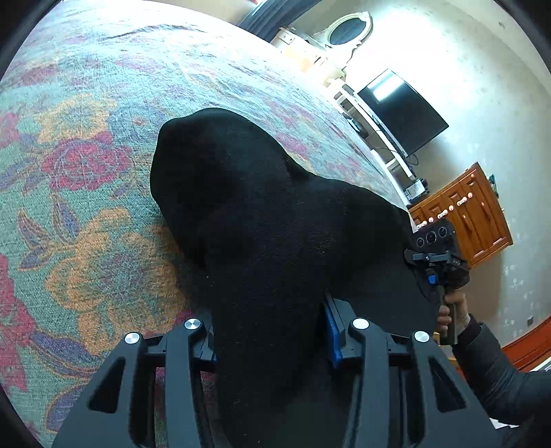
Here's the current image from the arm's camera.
Query: Compute the depth of the spot at pixel (227, 68) in camera coordinates. Report lengths in mm. Just the number.
Result: 333
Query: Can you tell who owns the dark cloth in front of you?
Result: No, I can't tell from the photo.
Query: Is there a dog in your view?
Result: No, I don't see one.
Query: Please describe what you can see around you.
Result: A dark cloth is being held up over a surface covered in a colorful floral pattern. On the right, a person's hand is holding a black gripper device that grasps part of the cloth. In the background there are a dark screen, some wooden furniture and a pale wall.
Query: Which is more close to camera, the point seen at (262, 214) or the spot at pixel (267, 98)?
Result: point seen at (262, 214)
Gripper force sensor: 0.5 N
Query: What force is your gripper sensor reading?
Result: It reads 0.5 N.
Query: From the camera, how far is the spot at pixel (237, 244) (mm)? Just the number.
Result: 95
